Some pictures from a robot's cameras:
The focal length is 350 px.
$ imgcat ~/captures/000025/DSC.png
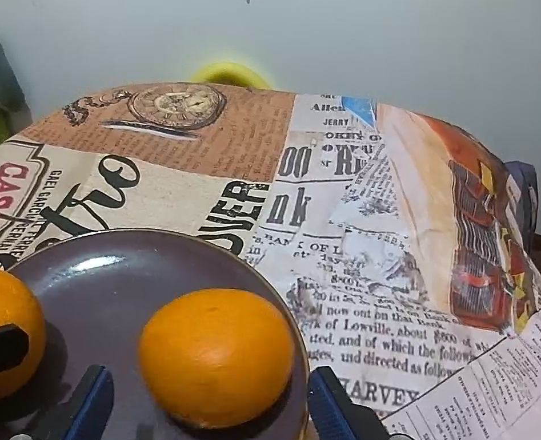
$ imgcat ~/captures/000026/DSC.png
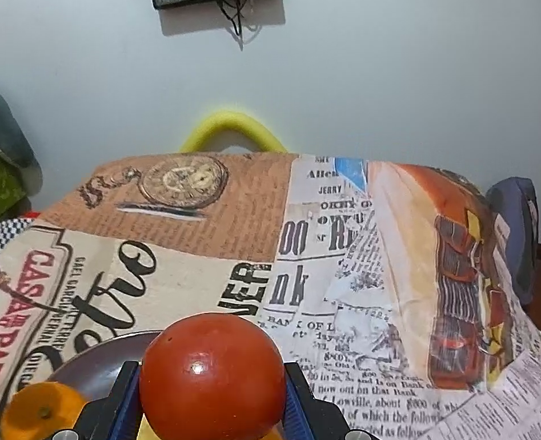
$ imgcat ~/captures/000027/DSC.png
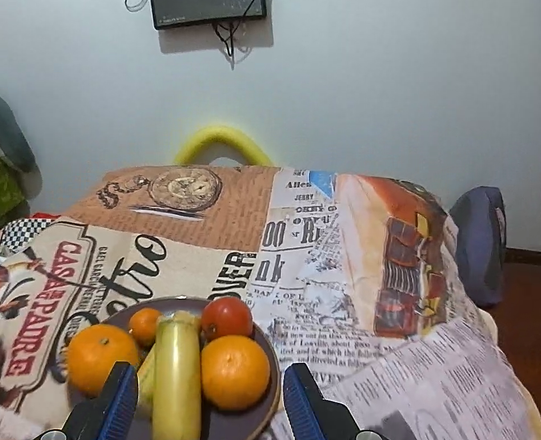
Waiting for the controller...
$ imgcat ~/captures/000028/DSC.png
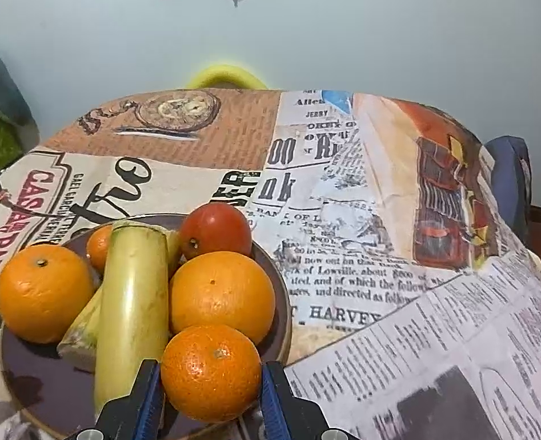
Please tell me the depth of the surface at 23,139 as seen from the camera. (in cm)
135.4
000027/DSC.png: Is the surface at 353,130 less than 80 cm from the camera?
nope
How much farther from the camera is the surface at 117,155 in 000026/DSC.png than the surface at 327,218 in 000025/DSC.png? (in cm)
101.0
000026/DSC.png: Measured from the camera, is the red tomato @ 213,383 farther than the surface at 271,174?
nope
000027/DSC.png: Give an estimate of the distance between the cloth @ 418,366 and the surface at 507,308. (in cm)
129.8
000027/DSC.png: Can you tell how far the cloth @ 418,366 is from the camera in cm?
30.5
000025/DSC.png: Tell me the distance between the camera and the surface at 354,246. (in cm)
27.0
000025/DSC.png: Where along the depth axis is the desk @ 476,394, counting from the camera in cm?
15.5
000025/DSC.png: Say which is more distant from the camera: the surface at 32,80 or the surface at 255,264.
surface at 32,80
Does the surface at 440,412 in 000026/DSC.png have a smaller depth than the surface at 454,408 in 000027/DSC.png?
yep
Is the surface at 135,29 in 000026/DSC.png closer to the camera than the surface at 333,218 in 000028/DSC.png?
nope
